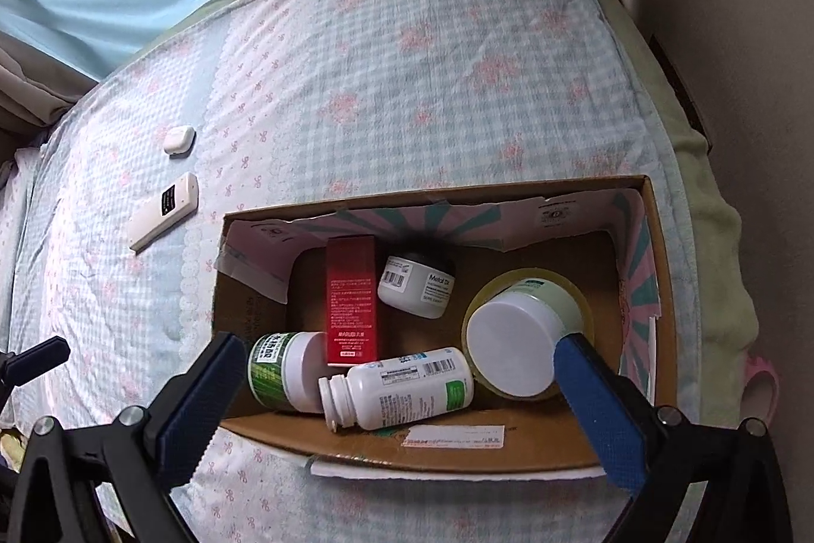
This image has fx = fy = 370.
The cardboard box located at (590, 230) and the black-lidded white jar located at (418, 278) sit about 14.2 centimeters from each other.
Edge to edge, the black-lidded white jar located at (418, 278) spans 5.3 centimeters.
Between the black-lidded white jar located at (418, 278) and the white remote control located at (164, 211), the one closer to the camera is the black-lidded white jar.
